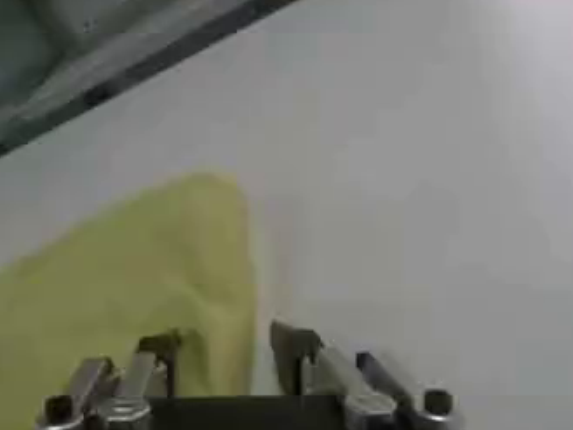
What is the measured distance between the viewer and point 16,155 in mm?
661

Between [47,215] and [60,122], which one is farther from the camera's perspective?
[60,122]

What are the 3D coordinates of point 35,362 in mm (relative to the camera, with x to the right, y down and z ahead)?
(-121, 71, 263)

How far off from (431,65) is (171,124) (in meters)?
0.221

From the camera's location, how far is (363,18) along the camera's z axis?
0.438m

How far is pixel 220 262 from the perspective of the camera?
263 millimetres

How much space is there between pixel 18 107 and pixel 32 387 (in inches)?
44.29

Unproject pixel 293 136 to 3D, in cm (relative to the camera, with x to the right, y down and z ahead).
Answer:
(0.3, -4.8, 35.7)

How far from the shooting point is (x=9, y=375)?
26.6 centimetres

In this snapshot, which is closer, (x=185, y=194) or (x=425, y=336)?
(x=425, y=336)

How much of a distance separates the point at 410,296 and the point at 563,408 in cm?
6.7

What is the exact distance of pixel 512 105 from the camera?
280 mm

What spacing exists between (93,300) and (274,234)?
9.7 centimetres

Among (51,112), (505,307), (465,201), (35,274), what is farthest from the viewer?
(51,112)

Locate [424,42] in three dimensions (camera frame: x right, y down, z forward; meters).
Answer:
(0.082, -0.105, 0.365)

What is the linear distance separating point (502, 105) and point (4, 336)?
0.895 ft

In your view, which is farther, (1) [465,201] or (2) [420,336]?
(1) [465,201]

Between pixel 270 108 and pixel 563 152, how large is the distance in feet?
0.676

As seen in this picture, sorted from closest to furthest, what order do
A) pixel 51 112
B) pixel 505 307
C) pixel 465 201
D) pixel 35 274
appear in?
pixel 505 307 → pixel 465 201 → pixel 35 274 → pixel 51 112

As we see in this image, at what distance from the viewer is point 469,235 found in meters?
0.232

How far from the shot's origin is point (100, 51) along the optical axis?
46.94 inches

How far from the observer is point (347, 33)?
16.97 inches

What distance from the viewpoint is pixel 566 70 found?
0.279m
